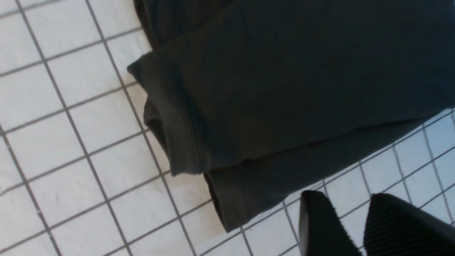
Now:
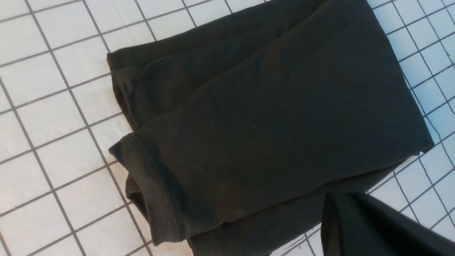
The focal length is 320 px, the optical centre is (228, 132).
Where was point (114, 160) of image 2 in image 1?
[132, 81]
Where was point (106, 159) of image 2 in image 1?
[123, 80]
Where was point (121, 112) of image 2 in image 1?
[140, 27]
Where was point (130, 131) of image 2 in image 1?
[150, 49]
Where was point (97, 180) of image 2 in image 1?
[113, 102]
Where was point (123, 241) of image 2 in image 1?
[139, 169]
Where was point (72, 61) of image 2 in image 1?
out of view
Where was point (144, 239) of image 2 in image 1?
[160, 169]
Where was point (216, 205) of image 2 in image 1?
[240, 140]
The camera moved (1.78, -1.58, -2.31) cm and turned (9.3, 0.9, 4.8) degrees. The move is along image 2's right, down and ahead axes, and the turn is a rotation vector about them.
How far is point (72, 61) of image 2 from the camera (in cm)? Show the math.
In image 1: out of view, so can't triangulate
Estimated depth ≈ 29.5 cm
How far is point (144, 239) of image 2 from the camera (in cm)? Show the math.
In image 1: (160, 169)
Lens distortion: small
With the camera's turn undone = (160, 169) rotated by (-9.3, -0.9, -4.8) degrees = (158, 229)
Shift in x = 158 − 144 = 14 px
Pixels from centre = 158 − 228 = -70 px
Depth = (focal length × move right − pixels from centre × move ahead) ÷ shift = (320 × 1.78 − (-70) × (-2.31)) ÷ 14 = (569.6 − 161.7) ÷ 14 = 407.9 ÷ 14 = 29.1 cm
